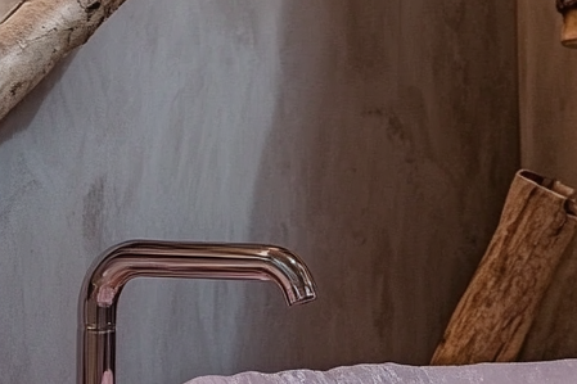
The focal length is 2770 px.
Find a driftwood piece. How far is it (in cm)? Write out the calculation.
Pixel: (512, 274)
Opposite edges: (467, 364), (559, 180)
Size in the image = √((559 − 467)² + (364 − 180)²) = 206 px
True size ≈ 15.3 cm
Depth = focal length × true size ÷ size in the image = 2770 × 15.3 ÷ 206 = 205.7 cm
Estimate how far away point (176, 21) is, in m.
1.85
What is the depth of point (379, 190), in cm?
204.7
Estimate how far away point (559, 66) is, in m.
2.18
